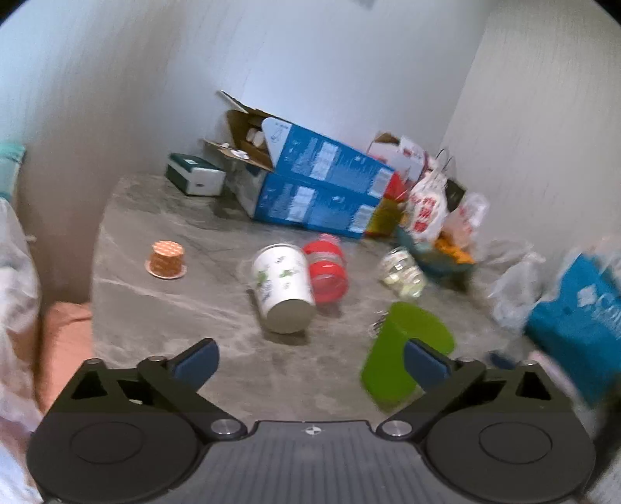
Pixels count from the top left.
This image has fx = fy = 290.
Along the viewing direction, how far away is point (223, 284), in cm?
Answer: 33.2 centimetres
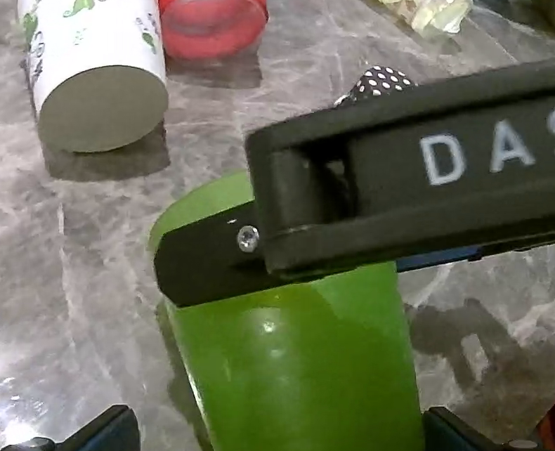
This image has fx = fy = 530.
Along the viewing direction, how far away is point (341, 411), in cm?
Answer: 11.6 centimetres
